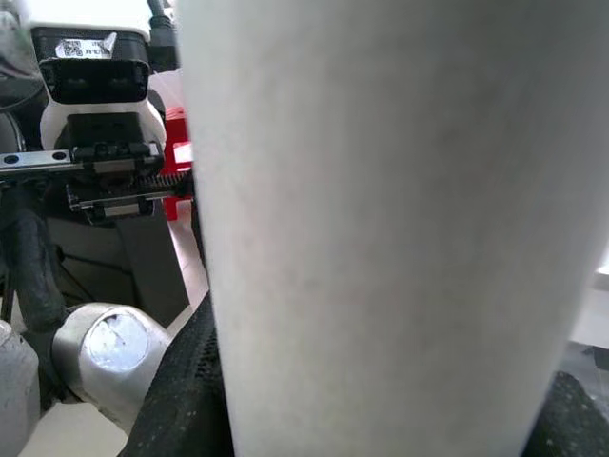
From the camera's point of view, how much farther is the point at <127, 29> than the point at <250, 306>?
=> It's 7.8 cm farther away.
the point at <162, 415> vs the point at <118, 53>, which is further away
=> The point at <118, 53> is the more distant one.
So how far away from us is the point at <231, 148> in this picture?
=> Maybe 4.8 cm.
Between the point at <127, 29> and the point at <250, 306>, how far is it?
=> I'd say 12.5 cm.
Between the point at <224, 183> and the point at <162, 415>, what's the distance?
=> It's about 3.6 cm.
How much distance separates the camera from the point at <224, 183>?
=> Estimated at 5.1 cm.
